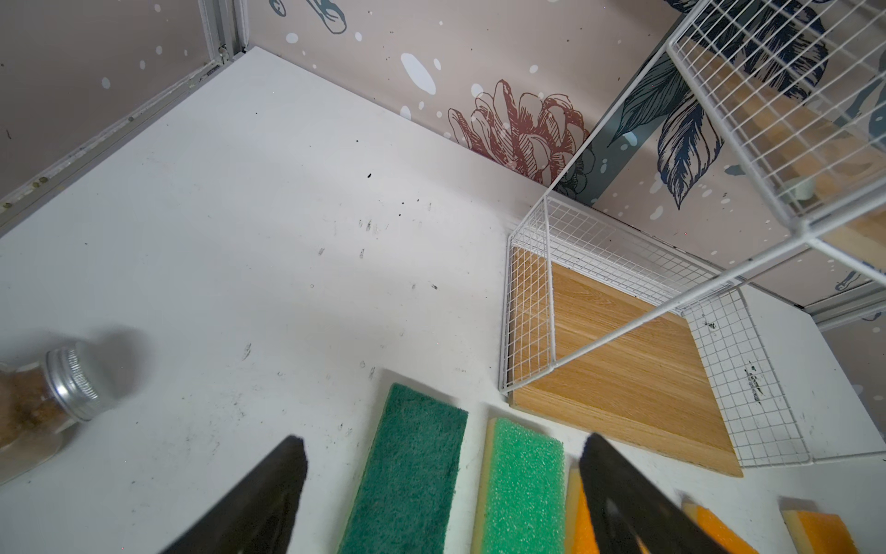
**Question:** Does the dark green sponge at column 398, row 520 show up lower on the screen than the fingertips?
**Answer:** Yes.

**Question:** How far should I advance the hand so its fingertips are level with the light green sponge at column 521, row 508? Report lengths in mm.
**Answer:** 76 mm.

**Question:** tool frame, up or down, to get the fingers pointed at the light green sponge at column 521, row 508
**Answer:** Down.

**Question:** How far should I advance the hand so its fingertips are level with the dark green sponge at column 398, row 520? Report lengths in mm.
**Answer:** 55 mm.

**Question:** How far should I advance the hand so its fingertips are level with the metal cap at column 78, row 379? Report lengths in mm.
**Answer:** 69 mm.

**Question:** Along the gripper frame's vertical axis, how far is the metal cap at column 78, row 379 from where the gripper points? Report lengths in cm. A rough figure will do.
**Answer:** Down by 4 cm.

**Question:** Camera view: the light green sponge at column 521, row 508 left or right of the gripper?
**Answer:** Right.

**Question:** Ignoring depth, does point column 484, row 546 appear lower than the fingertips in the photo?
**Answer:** Yes.

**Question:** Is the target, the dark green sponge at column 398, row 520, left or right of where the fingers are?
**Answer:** Left.

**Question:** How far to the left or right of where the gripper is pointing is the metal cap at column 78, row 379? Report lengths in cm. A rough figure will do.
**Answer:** Left by 20 cm.

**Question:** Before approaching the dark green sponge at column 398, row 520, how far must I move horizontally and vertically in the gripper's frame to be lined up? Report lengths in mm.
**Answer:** Left by 27 mm / down by 146 mm.

